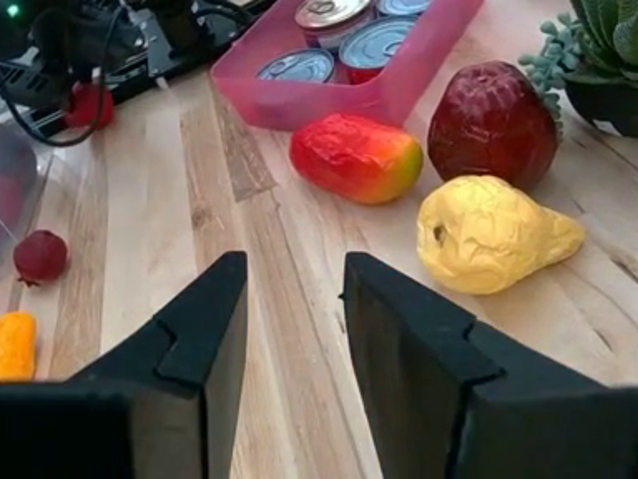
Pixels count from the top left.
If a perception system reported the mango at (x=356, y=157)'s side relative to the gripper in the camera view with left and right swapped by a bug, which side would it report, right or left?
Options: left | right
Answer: left
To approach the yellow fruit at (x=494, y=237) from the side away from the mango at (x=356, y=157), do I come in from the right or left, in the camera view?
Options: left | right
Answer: right
